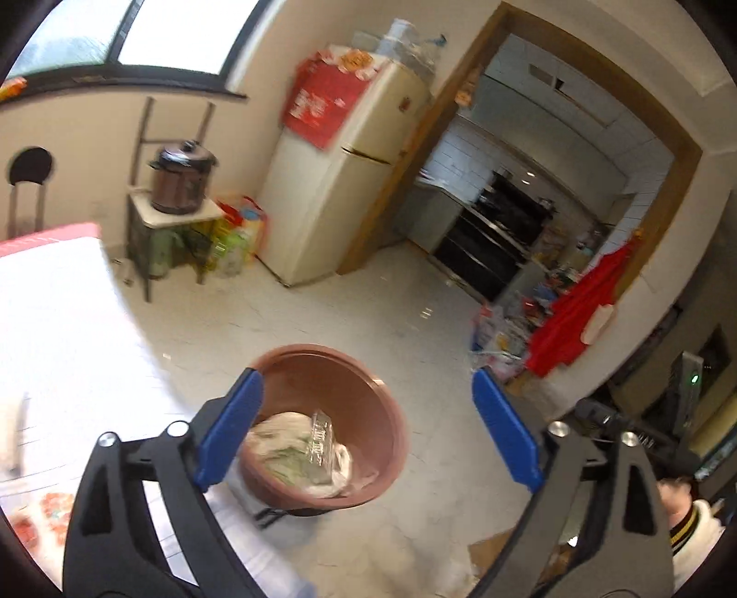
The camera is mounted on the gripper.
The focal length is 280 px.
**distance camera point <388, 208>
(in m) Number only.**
1.84

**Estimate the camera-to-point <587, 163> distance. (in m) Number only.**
2.23

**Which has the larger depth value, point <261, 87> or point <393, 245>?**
point <393, 245>

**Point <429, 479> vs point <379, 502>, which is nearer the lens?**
point <379, 502>

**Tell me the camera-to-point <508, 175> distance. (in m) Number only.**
2.91

